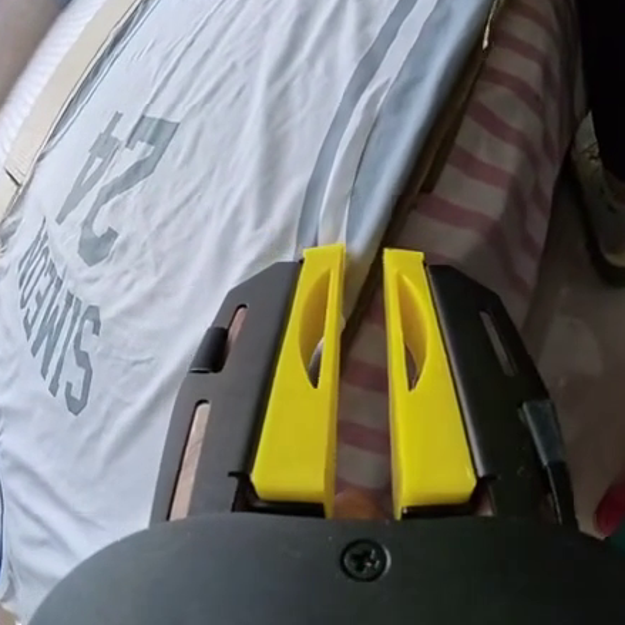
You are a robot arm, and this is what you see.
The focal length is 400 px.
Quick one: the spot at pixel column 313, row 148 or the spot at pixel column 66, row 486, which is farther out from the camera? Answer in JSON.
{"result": "spot at pixel column 66, row 486"}
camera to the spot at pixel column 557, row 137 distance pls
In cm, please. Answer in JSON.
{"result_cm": 41.8}
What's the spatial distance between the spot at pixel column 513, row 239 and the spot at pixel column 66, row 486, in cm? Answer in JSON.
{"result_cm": 59.9}
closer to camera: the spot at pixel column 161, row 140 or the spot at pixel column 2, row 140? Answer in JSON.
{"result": "spot at pixel column 161, row 140"}
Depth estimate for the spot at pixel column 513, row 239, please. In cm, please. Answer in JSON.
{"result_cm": 38.8}
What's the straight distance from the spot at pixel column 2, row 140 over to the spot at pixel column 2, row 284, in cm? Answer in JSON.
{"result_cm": 133.5}
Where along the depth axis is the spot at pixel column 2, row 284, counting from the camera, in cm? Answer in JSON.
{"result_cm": 76.5}
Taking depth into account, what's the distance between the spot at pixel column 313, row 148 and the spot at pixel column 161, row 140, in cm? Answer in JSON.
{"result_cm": 27.1}
